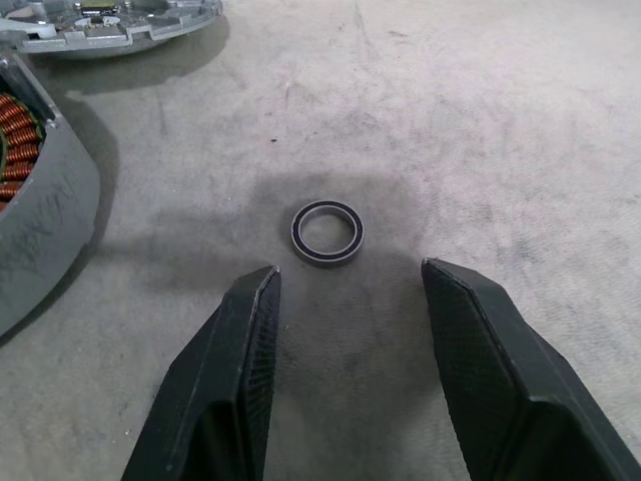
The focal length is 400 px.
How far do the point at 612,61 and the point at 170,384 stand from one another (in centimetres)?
20.0

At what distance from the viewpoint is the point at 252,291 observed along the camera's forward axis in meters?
0.076

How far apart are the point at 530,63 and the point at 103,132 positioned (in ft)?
0.542

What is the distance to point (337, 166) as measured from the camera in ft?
0.415

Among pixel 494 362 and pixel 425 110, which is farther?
pixel 425 110

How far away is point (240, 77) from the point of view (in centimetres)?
15.0

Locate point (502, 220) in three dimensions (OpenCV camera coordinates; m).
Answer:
(0.055, -0.006, 0.117)

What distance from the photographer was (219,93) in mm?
145

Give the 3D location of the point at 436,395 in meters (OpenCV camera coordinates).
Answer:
(0.027, 0.035, 0.089)

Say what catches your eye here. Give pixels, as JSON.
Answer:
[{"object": "small dark ring", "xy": [328, 231]}]

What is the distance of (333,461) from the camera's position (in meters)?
0.082

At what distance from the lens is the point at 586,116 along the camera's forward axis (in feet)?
0.466

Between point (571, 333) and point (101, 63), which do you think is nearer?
point (571, 333)

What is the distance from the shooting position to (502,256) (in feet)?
0.363

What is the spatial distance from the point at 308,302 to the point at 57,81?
0.428 ft

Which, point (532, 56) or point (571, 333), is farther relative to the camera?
point (532, 56)

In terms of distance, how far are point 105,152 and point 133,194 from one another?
0.022 meters

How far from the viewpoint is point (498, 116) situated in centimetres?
14.1
